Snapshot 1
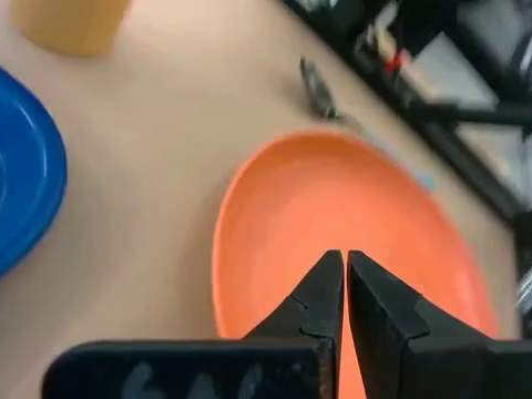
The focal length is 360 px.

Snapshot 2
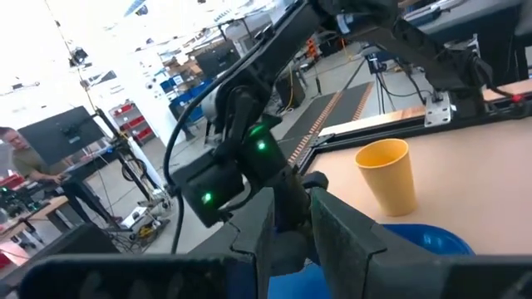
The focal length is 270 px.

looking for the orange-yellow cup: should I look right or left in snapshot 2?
right
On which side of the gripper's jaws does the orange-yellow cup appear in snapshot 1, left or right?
left
